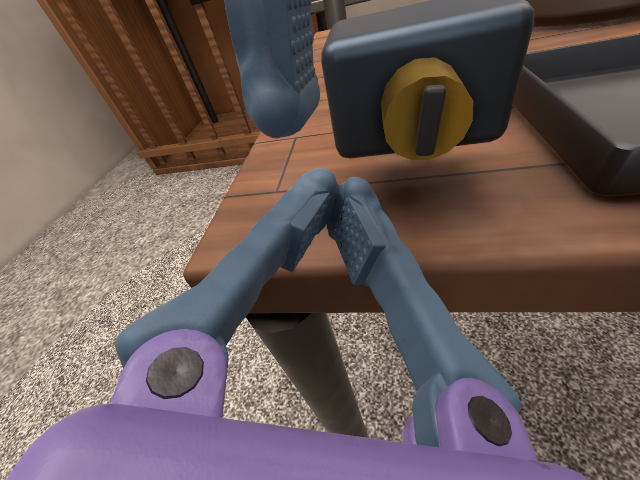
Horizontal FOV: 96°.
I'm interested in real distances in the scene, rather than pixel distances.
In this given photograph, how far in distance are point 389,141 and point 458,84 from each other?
0.107 ft

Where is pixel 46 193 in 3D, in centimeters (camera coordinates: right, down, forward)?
(-178.3, -30.3, 189.8)

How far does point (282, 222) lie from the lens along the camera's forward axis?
0.10 m

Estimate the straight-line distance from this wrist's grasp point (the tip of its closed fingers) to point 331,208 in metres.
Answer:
0.01

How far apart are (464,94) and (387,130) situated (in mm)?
31

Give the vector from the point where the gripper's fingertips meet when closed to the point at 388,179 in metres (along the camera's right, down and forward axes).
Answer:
(0.044, -0.025, 0.075)

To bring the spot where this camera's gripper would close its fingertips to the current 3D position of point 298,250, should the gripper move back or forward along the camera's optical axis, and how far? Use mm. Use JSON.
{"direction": "back", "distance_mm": 33}

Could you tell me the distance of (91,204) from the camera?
2003 millimetres

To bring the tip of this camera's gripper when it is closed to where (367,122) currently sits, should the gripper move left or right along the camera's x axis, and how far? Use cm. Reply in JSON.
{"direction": "right", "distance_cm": 1.9}

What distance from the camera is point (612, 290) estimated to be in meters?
0.15

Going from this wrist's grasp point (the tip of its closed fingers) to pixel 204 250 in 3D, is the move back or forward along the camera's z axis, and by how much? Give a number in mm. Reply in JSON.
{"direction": "forward", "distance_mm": 59}

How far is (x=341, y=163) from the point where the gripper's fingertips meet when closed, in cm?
11.3

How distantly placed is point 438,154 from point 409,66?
40 millimetres

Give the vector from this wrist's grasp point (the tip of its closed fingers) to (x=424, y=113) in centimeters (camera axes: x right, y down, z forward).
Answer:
(3.5, -3.0, -2.2)

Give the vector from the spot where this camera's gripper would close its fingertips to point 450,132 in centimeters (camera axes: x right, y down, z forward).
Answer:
(5.0, -2.7, -1.0)

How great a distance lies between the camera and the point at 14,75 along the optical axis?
5.794 ft

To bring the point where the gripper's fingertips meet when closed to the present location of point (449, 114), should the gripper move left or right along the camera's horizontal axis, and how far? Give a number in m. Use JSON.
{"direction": "right", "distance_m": 0.047}

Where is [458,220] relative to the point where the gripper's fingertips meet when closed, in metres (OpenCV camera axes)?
(0.074, 0.008, 0.034)

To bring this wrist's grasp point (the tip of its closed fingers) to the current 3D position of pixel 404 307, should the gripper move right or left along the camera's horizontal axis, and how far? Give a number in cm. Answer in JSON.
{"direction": "right", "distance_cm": 2.0}

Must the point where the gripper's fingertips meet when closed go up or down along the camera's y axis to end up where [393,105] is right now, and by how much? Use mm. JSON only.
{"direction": "up", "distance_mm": 36}
